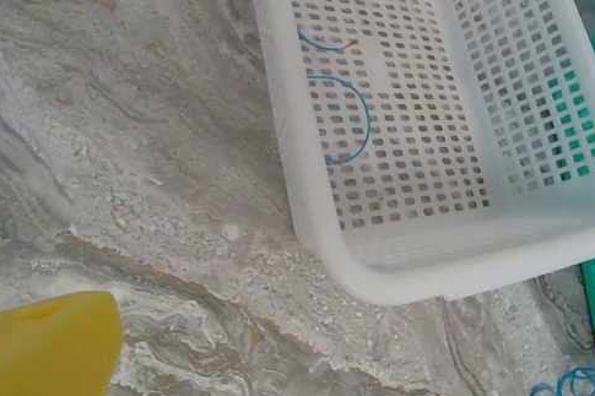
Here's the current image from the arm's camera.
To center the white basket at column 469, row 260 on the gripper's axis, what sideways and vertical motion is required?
0.06 m right / 0.09 m down
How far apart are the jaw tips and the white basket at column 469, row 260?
0.16 m
